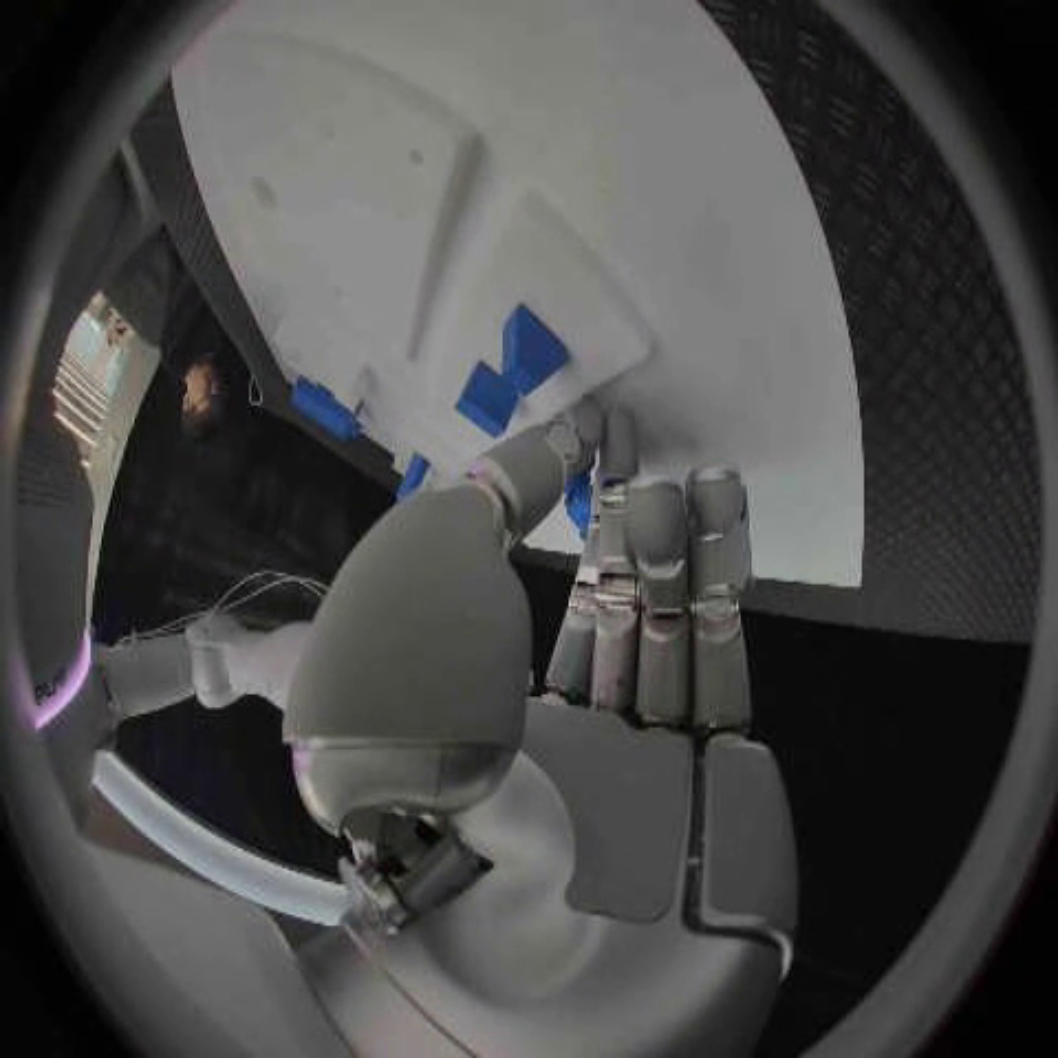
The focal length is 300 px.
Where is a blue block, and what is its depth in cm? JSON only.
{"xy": [534, 353], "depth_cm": 8.5}
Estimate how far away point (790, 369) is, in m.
0.066
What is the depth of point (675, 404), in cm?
10.0
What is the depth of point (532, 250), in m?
0.068
